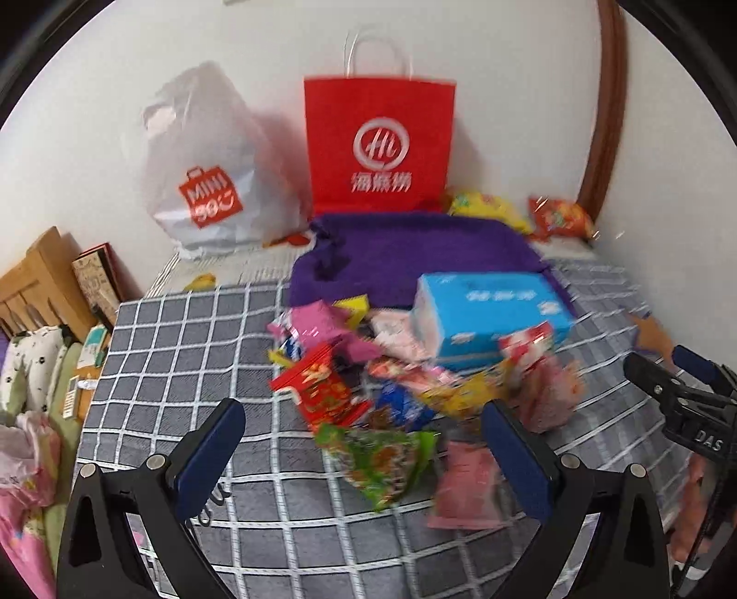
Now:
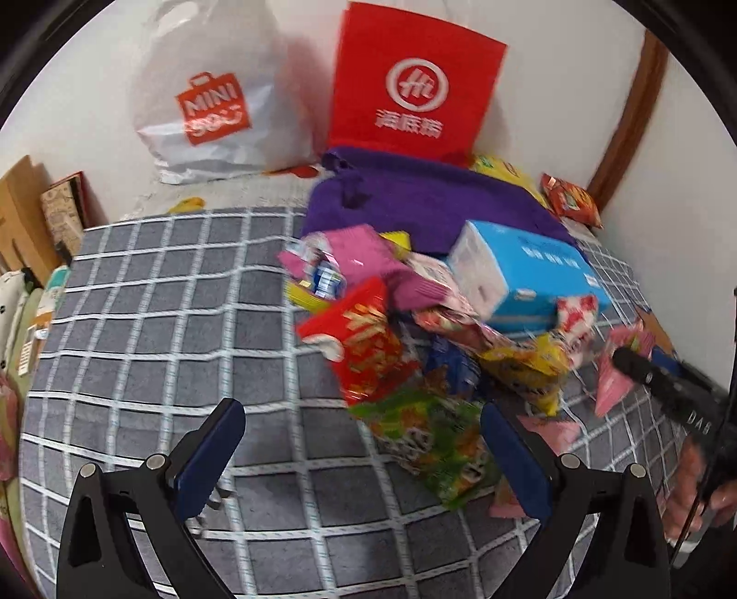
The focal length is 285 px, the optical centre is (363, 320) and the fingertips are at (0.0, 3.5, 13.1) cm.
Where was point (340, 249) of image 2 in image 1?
[299, 323]
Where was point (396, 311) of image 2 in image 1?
[355, 363]
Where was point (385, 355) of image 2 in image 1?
[334, 400]
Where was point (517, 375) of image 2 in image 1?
[446, 410]
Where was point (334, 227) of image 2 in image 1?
[301, 303]
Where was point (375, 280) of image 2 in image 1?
[323, 345]
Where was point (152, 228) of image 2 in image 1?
[173, 304]
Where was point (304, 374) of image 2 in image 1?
[284, 414]
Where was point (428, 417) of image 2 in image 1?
[344, 443]
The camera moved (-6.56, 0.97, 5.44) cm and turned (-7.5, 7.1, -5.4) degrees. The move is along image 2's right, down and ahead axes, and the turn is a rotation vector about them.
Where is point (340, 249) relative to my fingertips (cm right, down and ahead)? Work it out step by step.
Same point in image 1: (299, 323)
Lens distortion: small
With the camera's turn undone = (299, 323) rotated by (7.5, -7.1, 5.4) degrees = (262, 277)
Parallax in x = 262 - 340 = -78 px
Pixels from centre = 262 - 363 = -101 px
Depth = (focal length * move right - pixels from centre * move ahead) / parallax = (285 * (-6.56) - (-101) * 5.44) / (-78) = (-1869.6 - (-549.44)) / (-78) = -1320.16 / (-78) = 16.9 cm
Right of the camera = (x - centre x) * depth / focal length = (340 - 363) * 16.9 / 285 = -1.4 cm
Down from the camera = (y - centre y) * depth / focal length = (249 - 320) * 16.9 / 285 = -4.2 cm
From the fingertips = (right, down, depth) - fingertips = (-1.4, -4.2, 16.9) - (0.0, 3.5, 13.1) = (-1.4, -7.7, 3.8) cm
Is that point where the fingertips would close? no
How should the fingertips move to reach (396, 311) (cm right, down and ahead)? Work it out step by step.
Same point in image 1: (355, 363)
Lens distortion: small
With the camera's turn undone = (355, 363) rotated by (7.5, -7.1, 5.4) degrees = (317, 323)
Parallax in x = 317 - 396 = -79 px
Pixels from centre = 317 - 363 = -46 px
Depth = (focal length * move right - pixels from centre * move ahead) / parallax = (285 * (-6.56) - (-46) * 5.44) / (-79) = (-1869.6 - (-250.24)) / (-79) = -1619.36 / (-79) = 20.5 cm
Right of the camera = (x - centre x) * depth / focal length = (396 - 363) * 20.5 / 285 = 2.4 cm
Down from the camera = (y - centre y) * depth / focal length = (311 - 320) * 20.5 / 285 = -0.6 cm
From the fingertips = (right, down, depth) - fingertips = (2.4, -0.6, 20.5) - (0.0, 3.5, 13.1) = (2.4, -4.1, 7.4) cm
Is that point where the fingertips would close? no
